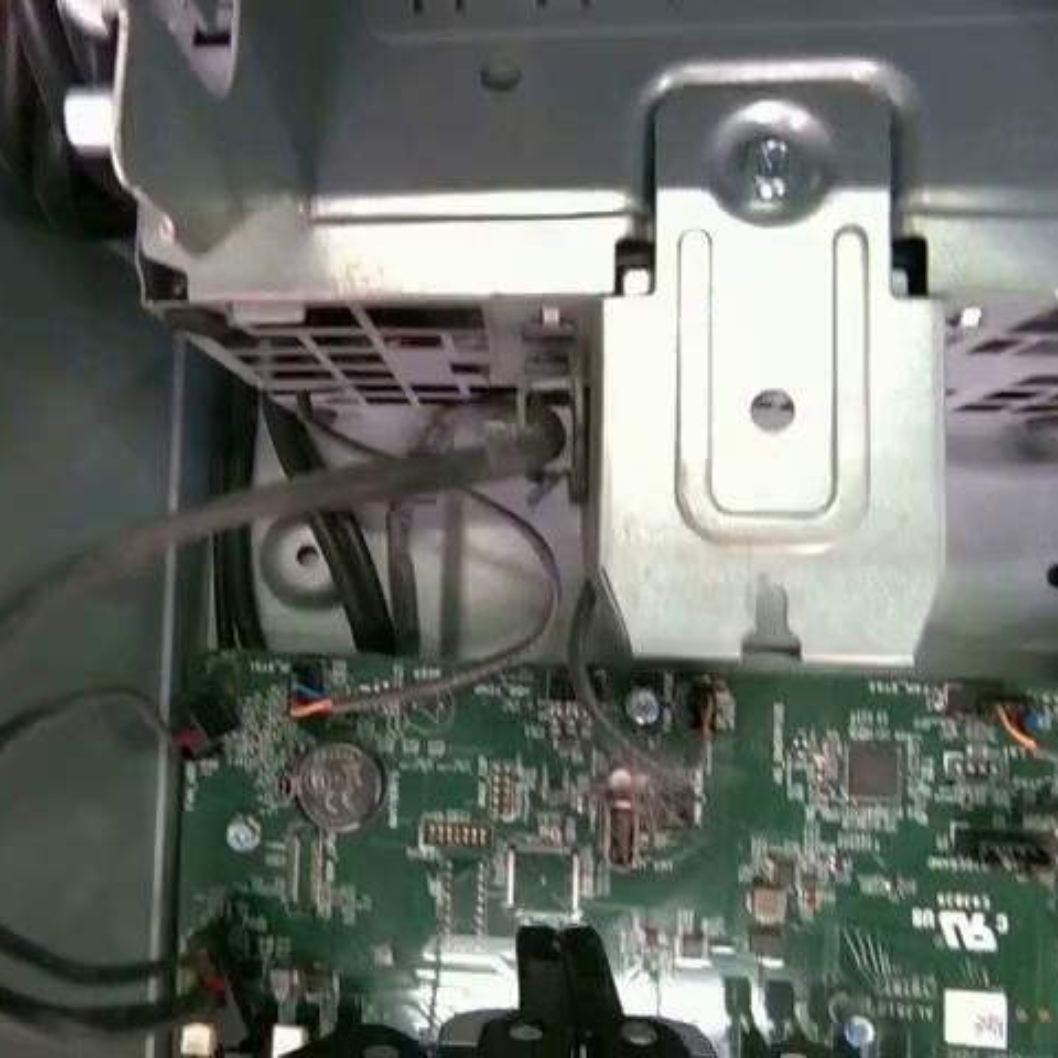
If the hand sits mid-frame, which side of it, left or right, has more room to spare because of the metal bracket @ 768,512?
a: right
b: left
b
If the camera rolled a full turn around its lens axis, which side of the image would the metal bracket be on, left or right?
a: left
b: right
b
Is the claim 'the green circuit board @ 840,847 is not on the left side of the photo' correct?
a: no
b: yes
b
